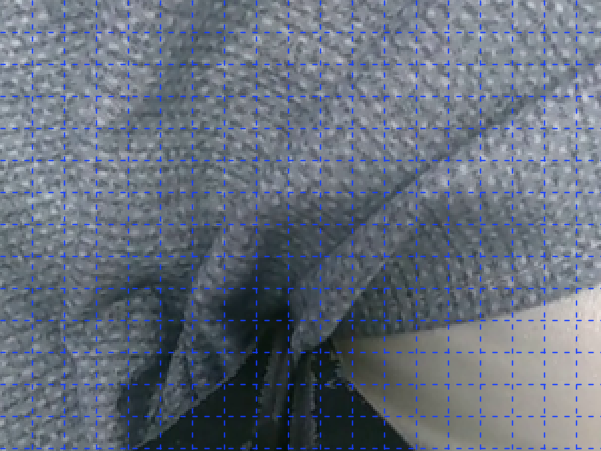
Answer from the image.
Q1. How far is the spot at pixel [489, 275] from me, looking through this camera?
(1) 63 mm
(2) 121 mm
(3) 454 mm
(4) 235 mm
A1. (2) 121 mm

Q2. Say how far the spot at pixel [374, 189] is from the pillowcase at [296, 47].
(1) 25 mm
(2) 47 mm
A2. (1) 25 mm

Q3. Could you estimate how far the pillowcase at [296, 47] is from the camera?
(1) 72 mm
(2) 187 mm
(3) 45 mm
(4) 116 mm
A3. (4) 116 mm

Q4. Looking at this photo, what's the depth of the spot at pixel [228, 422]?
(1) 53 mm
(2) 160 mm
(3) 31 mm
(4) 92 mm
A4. (4) 92 mm

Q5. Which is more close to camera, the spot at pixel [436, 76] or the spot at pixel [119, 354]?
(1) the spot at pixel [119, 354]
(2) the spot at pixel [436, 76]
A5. (2) the spot at pixel [436, 76]

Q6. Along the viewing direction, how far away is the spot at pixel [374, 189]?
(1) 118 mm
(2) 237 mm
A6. (1) 118 mm

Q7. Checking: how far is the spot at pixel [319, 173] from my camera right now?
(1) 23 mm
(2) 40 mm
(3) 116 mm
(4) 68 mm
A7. (3) 116 mm

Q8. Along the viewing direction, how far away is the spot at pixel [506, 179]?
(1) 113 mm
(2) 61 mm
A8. (1) 113 mm

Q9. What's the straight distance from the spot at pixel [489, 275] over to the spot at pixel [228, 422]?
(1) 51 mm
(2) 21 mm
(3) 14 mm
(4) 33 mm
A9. (1) 51 mm

